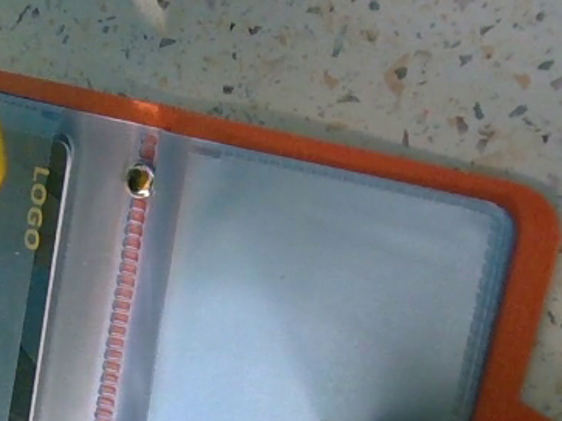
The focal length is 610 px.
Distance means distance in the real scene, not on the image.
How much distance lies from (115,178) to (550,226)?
7.5 cm

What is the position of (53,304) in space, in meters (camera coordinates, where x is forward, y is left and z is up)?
(0.115, 0.041, -0.017)

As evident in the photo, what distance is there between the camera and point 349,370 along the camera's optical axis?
0.092m

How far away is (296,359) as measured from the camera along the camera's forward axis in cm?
9.6

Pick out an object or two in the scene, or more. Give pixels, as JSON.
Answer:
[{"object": "clear empty sleeve", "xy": [311, 290]}]

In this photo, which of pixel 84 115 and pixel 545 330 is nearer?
pixel 545 330

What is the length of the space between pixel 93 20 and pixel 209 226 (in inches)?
2.14

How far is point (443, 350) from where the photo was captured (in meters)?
0.085

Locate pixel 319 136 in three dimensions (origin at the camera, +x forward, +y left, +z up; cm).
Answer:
(10.2, -0.7, 1.2)

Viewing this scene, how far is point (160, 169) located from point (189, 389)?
39 mm

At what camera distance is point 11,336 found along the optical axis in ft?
0.389

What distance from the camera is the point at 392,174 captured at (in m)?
0.093

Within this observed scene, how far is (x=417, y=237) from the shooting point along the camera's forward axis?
0.087m

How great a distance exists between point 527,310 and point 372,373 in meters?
0.025

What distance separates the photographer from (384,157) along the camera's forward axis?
3.71 inches

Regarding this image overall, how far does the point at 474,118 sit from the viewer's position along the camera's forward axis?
0.287 feet

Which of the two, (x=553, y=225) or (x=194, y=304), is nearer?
(x=553, y=225)
